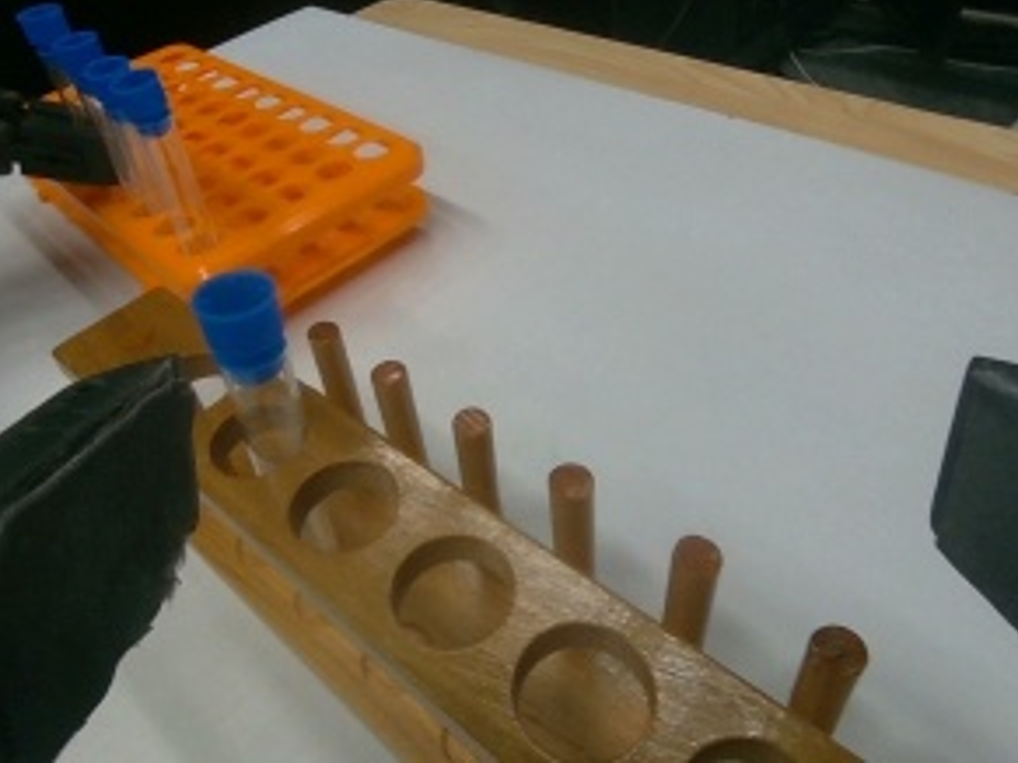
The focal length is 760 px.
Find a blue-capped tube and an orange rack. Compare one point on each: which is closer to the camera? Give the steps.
Blue-capped tube: at (236, 299), depth ≈ 14.9 cm
Orange rack: at (313, 197), depth ≈ 32.3 cm
Compare the depths: 14.9 < 32.3
Answer: blue-capped tube
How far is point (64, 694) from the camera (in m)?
0.063
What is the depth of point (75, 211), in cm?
37.4
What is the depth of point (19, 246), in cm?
41.3
